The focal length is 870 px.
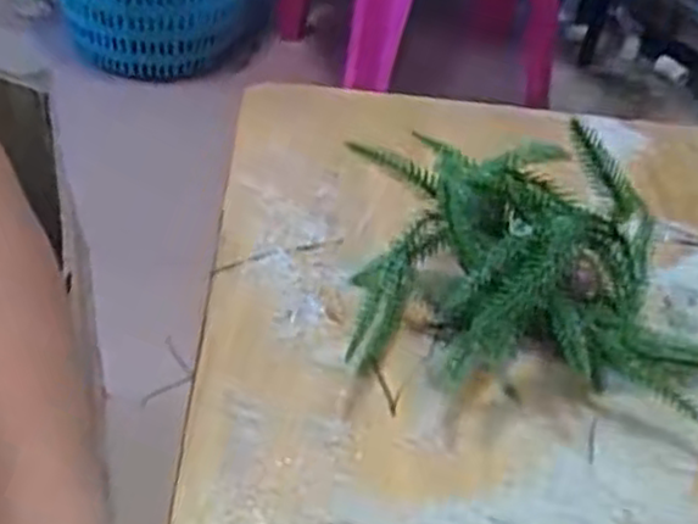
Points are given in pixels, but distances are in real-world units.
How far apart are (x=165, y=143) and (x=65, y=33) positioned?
36.0 cm

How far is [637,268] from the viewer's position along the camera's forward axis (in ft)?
1.29

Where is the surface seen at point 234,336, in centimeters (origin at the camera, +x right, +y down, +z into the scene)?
(-5.0, 3.2, 37.3)

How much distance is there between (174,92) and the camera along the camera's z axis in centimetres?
204.1

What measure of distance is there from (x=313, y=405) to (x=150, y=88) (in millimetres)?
1827

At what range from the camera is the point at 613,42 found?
7.834 ft

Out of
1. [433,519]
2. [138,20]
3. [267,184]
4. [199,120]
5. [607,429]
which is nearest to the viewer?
[433,519]

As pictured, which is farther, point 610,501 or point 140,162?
point 140,162

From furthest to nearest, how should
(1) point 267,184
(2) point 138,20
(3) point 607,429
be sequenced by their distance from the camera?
(2) point 138,20
(1) point 267,184
(3) point 607,429

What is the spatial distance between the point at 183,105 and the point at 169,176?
0.600 ft

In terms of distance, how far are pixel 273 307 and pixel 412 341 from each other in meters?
0.06

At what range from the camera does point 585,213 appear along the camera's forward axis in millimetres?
371

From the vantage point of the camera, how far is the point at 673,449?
354 millimetres

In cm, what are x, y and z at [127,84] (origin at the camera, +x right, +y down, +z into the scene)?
(-54.0, -43.2, 208.7)

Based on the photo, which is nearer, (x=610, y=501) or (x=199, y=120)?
(x=610, y=501)

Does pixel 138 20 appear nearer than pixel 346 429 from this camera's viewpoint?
No

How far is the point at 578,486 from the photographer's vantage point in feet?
1.10

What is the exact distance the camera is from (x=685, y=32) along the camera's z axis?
2.19 m

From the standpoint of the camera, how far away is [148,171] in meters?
2.13

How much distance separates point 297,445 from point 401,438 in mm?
41

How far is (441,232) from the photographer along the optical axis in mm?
403

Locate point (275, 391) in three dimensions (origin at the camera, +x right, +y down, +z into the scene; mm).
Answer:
(-30, 53, 353)

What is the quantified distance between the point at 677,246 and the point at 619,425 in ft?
0.44
